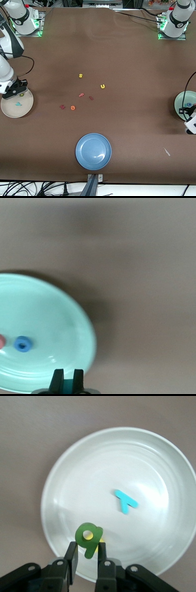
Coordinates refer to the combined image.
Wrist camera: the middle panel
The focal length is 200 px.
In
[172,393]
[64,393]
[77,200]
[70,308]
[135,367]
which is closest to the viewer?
[64,393]

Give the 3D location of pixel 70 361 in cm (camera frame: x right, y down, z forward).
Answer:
(-4.0, 9.6, 27.9)

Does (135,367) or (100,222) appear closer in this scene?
(100,222)

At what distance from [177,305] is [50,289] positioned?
16.0 cm

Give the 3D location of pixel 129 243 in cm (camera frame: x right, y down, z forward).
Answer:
(3.4, -5.7, 21.9)

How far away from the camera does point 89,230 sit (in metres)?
0.21

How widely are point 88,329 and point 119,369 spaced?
108 mm

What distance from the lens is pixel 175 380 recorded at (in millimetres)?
320

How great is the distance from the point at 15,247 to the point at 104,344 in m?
0.17

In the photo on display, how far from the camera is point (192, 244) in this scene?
22.3cm

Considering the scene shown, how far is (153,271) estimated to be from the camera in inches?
9.24

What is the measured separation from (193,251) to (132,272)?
69 millimetres

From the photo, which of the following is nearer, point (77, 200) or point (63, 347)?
point (77, 200)

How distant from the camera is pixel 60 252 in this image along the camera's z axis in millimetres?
219

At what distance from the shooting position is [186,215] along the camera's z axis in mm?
209

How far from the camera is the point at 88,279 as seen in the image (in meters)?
0.23

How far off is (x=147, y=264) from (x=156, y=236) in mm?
31

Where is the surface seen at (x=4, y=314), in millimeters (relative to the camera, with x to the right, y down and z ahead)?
(-123, 24, 245)

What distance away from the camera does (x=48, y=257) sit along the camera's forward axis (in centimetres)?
22.0

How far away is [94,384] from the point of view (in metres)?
0.32

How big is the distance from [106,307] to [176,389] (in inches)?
8.04

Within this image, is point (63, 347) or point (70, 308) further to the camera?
point (63, 347)

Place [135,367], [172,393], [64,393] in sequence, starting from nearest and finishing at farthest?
[64,393] → [135,367] → [172,393]
